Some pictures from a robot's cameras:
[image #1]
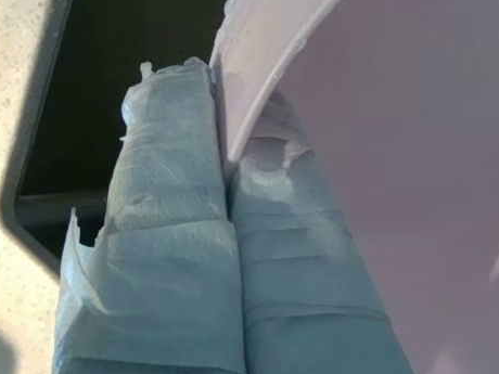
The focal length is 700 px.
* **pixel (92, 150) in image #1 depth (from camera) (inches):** 19.5
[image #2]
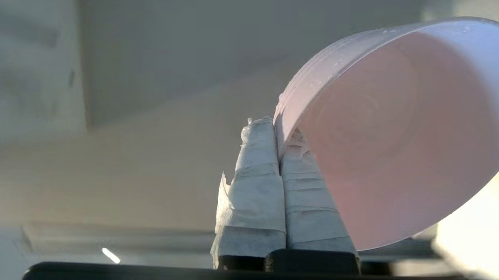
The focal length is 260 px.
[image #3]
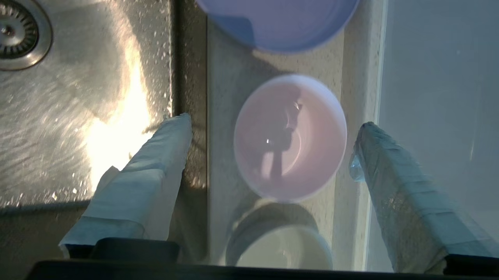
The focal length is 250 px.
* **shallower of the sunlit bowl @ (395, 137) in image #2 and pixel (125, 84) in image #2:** sunlit bowl @ (395, 137) in image #2
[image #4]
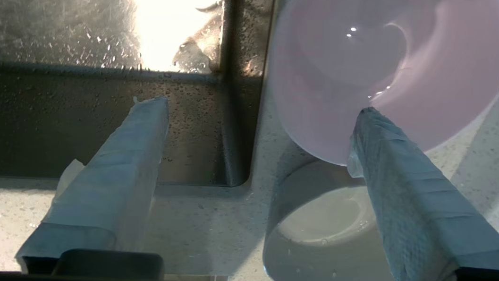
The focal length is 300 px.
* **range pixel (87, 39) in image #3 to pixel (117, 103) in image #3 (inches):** 4.3
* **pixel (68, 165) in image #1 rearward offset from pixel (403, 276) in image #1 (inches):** 11.0
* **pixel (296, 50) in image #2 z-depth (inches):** 18.6
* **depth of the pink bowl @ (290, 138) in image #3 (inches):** 11.6
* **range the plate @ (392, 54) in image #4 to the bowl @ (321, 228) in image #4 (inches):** 6.5
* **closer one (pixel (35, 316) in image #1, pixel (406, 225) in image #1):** pixel (406, 225) in image #1
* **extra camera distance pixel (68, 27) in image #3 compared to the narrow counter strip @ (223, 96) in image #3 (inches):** 5.3
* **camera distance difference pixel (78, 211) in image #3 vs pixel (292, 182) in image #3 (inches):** 4.6
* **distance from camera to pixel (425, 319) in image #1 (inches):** 8.0
